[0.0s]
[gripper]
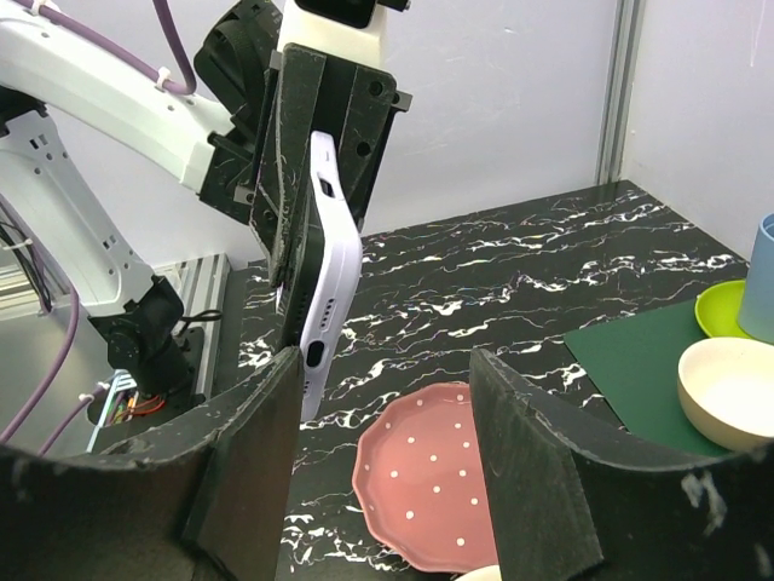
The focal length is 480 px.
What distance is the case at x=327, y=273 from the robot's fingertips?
Estimated at 0.034 metres.
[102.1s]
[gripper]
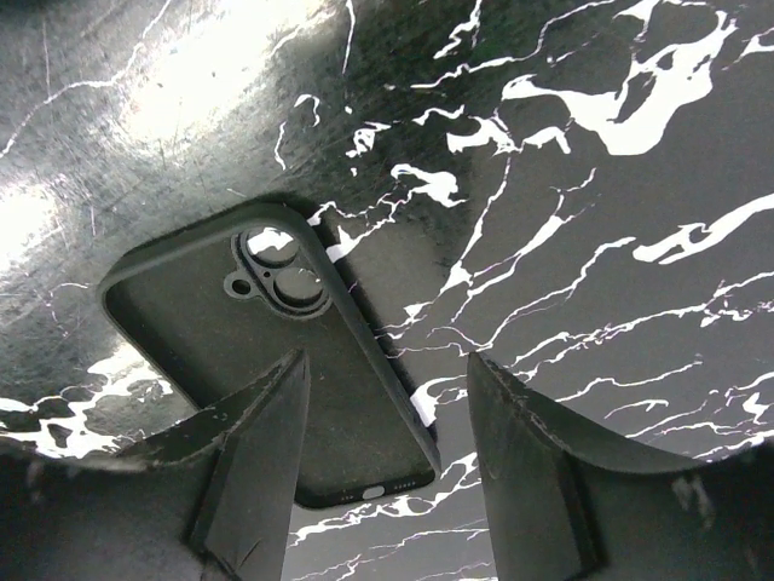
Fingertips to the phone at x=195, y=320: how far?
The phone at x=195, y=320 is 0.073 metres away.
